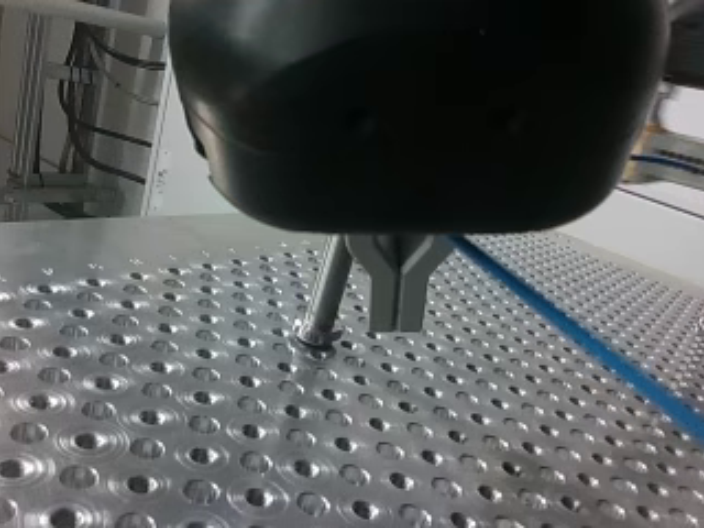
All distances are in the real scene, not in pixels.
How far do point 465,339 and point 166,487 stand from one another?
182mm

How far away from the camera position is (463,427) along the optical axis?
230 mm

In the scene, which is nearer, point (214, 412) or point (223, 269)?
point (214, 412)

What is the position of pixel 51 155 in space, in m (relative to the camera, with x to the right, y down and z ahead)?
(-0.883, -0.320, 1.977)

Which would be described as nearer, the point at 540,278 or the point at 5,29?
the point at 540,278

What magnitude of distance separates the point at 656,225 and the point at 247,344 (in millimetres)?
947

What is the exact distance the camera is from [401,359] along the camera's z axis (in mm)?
269

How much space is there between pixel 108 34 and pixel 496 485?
1.951m

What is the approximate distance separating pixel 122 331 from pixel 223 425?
5.8 centimetres

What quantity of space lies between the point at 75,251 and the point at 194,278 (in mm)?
49

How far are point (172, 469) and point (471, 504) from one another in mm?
84

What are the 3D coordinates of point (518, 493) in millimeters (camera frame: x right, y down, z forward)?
(50, 70, 202)

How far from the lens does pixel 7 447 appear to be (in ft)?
0.510

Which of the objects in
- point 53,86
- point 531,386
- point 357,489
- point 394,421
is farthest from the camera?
point 53,86

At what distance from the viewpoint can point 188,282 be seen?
0.280 m

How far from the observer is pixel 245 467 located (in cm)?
17.5

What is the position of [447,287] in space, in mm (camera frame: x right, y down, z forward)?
(55, 13, 383)

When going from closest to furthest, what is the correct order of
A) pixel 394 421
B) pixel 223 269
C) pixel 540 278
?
pixel 394 421 < pixel 223 269 < pixel 540 278

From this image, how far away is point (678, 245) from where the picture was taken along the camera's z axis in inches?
40.41

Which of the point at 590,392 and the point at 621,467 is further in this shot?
the point at 590,392

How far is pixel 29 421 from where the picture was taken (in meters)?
0.167

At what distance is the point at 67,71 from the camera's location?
1819 mm

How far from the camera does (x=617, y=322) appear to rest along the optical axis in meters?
0.417
